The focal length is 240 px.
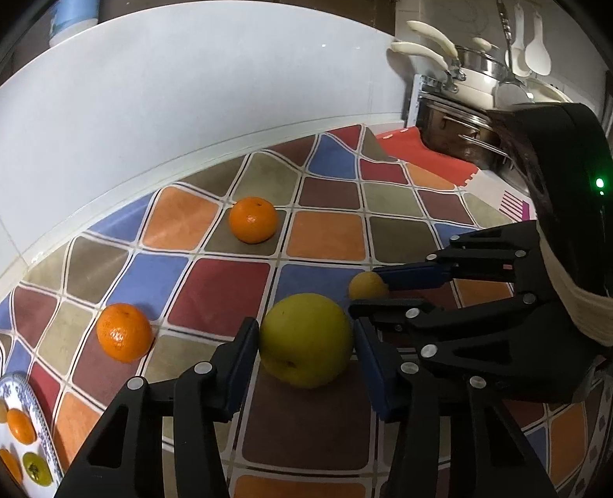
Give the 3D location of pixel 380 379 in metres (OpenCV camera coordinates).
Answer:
(0.026, 0.045, 0.071)

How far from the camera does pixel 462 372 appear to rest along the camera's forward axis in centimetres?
6.9

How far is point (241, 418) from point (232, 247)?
0.143 metres

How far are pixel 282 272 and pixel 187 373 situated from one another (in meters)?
0.125

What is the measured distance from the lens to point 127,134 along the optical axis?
0.172m

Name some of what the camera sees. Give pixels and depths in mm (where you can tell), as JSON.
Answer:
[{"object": "red mat", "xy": [418, 152], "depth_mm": 422}, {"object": "large yellow-green fruit", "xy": [307, 340], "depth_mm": 101}, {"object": "blue-patterned plate", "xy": [43, 434]}]

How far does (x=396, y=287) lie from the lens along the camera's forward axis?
0.525ft

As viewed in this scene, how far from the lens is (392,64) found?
0.367m

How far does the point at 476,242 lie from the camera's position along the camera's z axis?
13.1 cm

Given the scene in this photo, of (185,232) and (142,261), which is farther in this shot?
(185,232)

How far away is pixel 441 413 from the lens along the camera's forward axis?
0.057m

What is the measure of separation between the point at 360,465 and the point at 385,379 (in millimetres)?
72

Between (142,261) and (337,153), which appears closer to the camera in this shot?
(142,261)

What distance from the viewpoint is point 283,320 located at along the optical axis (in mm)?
108

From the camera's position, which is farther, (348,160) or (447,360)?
(348,160)

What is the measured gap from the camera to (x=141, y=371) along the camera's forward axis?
0.118 metres

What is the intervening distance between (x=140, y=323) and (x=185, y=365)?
40 mm

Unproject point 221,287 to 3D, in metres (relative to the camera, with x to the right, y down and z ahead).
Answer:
(-0.065, 0.029, 0.176)
